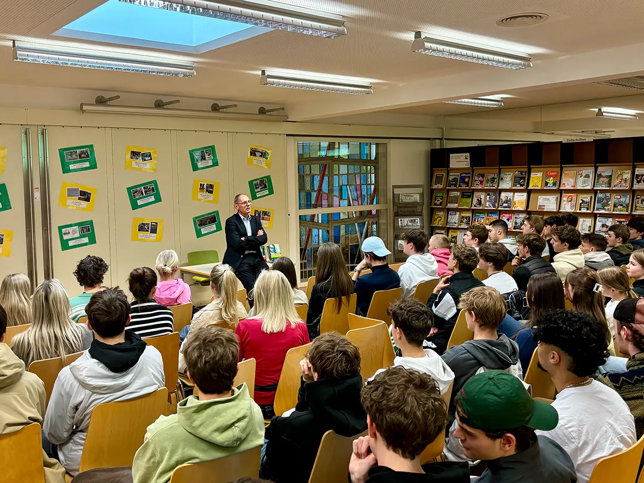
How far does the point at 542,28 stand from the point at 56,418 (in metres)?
4.51

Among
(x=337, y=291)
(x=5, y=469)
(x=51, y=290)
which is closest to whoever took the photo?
(x=5, y=469)

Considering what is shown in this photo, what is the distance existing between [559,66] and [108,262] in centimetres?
584

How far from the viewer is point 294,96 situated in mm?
8233

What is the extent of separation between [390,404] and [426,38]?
3.76m

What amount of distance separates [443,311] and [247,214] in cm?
356

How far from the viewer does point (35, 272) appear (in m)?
6.83

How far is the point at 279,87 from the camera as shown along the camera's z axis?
23.1ft

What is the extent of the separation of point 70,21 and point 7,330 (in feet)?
7.36

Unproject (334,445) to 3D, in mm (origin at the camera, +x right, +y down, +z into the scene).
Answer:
(48, 780, 2188)

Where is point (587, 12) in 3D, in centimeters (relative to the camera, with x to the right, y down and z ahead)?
(196, -169, 431)

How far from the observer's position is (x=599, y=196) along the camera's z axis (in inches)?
370

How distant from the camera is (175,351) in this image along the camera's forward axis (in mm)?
3807

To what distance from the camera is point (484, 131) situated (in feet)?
36.4

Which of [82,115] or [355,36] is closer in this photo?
[355,36]

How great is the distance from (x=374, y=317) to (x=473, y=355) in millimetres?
2229

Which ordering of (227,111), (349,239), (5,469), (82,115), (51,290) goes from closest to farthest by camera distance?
(5,469)
(51,290)
(82,115)
(227,111)
(349,239)

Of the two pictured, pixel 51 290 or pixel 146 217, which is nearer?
pixel 51 290

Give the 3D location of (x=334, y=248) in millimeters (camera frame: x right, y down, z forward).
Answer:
(103, 58, 4963)

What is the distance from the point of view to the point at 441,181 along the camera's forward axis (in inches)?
452

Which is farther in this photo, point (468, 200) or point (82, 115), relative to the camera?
point (468, 200)

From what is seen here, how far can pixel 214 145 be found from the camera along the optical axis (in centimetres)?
840

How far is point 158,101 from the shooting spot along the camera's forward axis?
7.63 m
